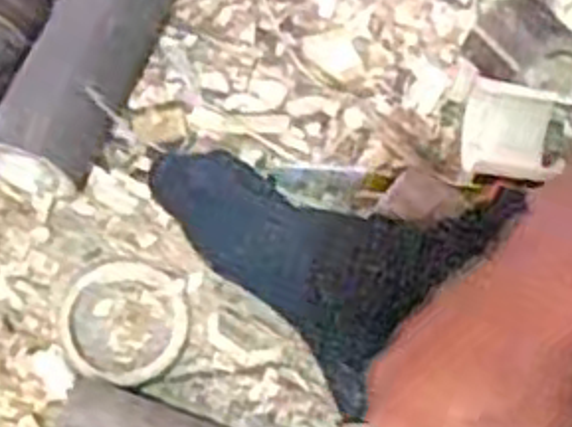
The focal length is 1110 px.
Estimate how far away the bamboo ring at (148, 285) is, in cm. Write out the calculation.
Endpoints: (57, 323), (190, 323)
True size ≈ 7.8 cm
Apparent size = 190 − 57 = 133 px
Distance = focal length × true size / apparent size = 1110 × 7.8 / 133 = 65.1 cm
